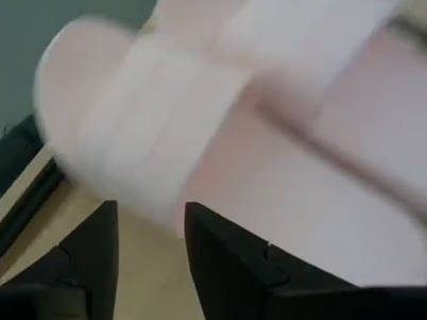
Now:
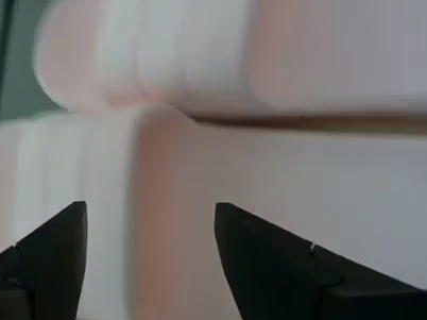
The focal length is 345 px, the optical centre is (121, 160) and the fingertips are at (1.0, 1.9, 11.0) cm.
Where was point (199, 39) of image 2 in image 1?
[308, 61]
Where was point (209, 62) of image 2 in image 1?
[307, 78]
